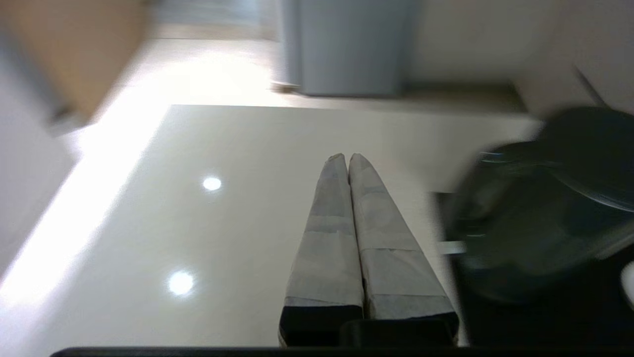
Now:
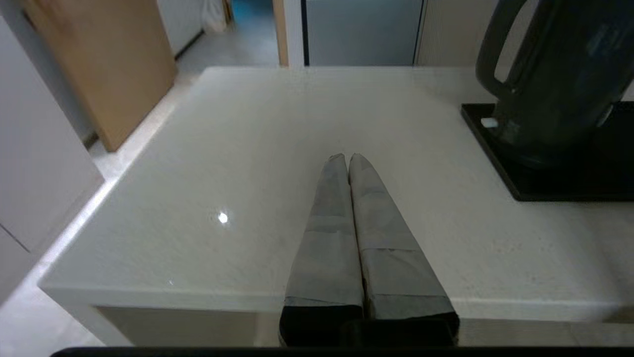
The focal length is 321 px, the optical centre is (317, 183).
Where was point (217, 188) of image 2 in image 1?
[159, 314]
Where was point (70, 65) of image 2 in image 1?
[22, 32]
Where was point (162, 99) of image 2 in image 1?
[138, 56]
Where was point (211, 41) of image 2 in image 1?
out of view
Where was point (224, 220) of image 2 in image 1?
out of view
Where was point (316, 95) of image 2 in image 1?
[279, 156]
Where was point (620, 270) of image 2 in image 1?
out of view
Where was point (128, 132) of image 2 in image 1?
[102, 99]
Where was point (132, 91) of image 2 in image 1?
[101, 52]
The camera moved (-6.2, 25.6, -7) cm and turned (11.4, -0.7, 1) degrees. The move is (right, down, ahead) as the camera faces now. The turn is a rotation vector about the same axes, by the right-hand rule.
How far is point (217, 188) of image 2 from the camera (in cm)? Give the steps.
Match in image 1: (159, 314)
Lens distortion: small
With the camera's turn undone = (159, 314) rotated by (-11.4, 0.7, -1) degrees = (150, 398)
Shift in y = 398 - 188 = 210 px
Pixels from centre = 398 - 183 = 215 px
Depth = (focal length × move down - pixels from centre × move ahead) / shift = (321 × 25.6 - 215 × (-7)) / 210 = (8217.6 - (-1505)) / 210 = 9722.6 / 210 = 46.3 cm
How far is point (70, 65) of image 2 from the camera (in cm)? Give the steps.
Match in image 1: (22, 32)
Lens distortion: small
With the camera's turn undone = (22, 32) rotated by (-11.4, 0.7, -1) degrees = (46, 110)
Shift in y = 110 - 65 = 45 px
Pixels from centre = 110 - 183 = -73 px
Depth = (focal length × move down - pixels from centre × move ahead) / shift = (321 × 25.6 - (-73) × (-7)) / 45 = (8217.6 - 511) / 45 = 7706.6 / 45 = 171.3 cm
